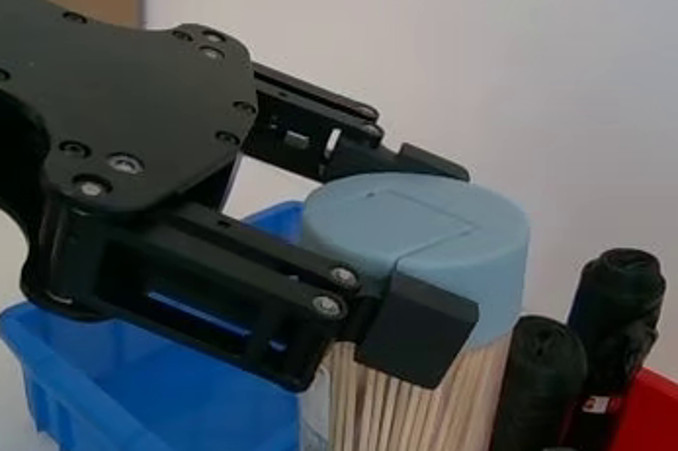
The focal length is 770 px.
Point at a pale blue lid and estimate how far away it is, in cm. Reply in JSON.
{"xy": [440, 231], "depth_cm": 15.7}
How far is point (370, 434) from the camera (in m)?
0.164
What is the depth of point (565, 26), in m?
0.520
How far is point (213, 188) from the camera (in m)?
0.146
